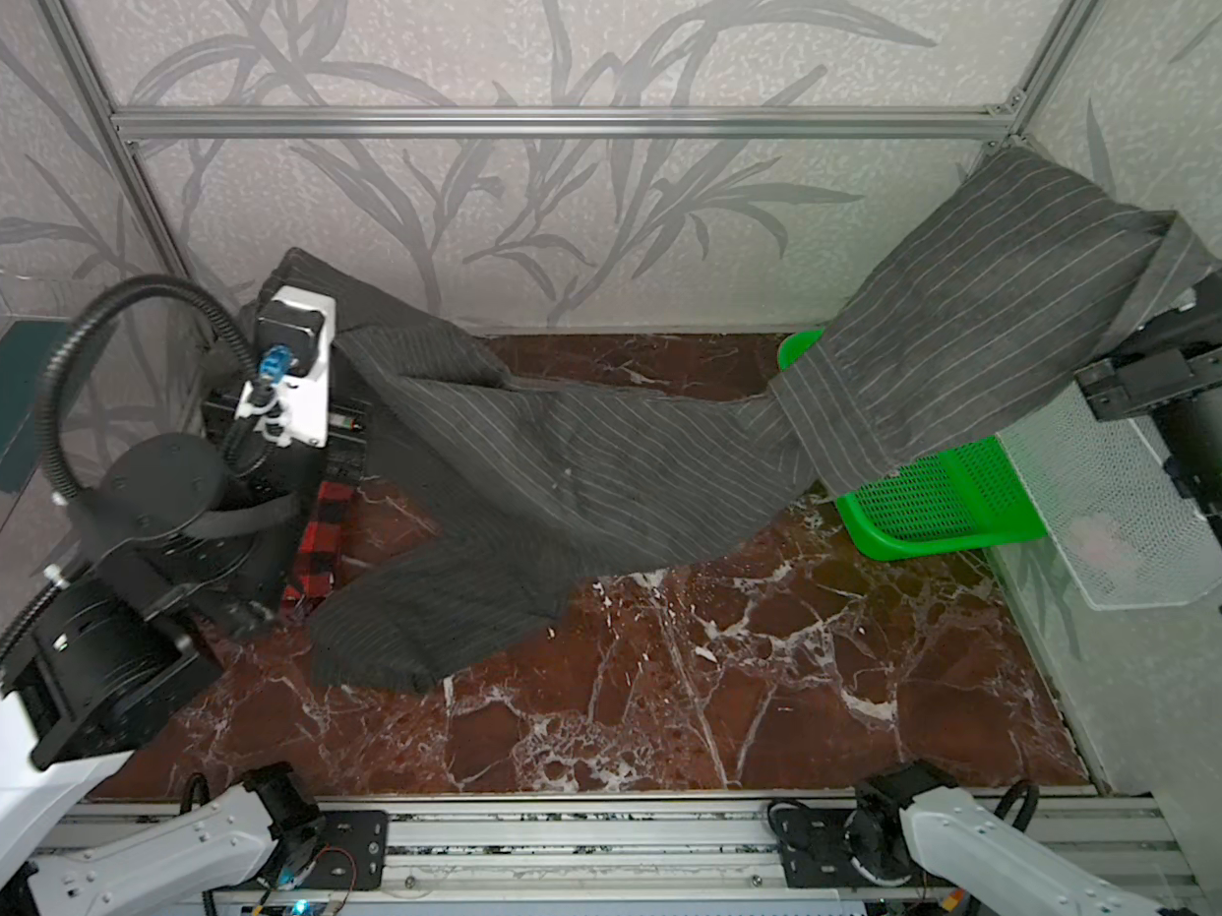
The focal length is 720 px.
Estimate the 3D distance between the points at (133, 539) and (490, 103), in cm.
81.4
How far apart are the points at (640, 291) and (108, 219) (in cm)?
80.9
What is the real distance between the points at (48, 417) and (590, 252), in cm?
96.2
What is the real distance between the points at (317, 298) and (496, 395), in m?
0.18
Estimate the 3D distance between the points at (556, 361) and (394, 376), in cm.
71.7
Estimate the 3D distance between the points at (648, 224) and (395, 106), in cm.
42.1
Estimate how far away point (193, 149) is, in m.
1.02
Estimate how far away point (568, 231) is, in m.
1.15
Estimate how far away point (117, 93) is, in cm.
95.5
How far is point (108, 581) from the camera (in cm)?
38.6
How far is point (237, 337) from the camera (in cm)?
36.1
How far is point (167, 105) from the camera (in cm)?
96.5
